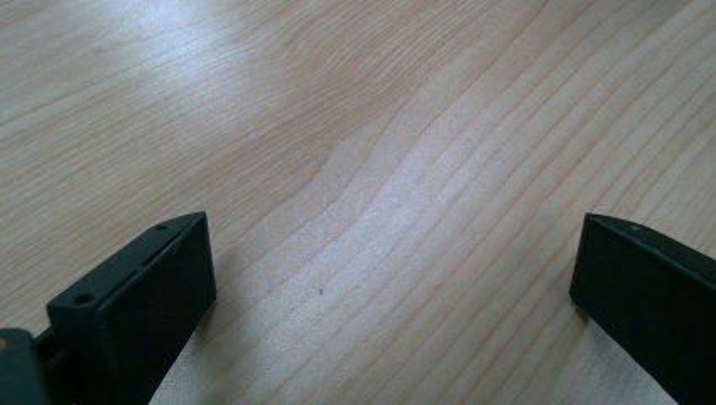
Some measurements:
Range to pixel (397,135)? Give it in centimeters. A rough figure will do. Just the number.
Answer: 12
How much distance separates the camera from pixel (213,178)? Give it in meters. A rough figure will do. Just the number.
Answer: 0.12
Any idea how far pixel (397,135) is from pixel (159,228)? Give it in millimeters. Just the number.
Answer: 77
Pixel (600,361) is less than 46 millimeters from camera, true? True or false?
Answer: False.
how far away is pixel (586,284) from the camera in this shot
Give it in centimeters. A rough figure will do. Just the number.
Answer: 8
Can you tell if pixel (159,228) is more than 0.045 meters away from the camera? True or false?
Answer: True.
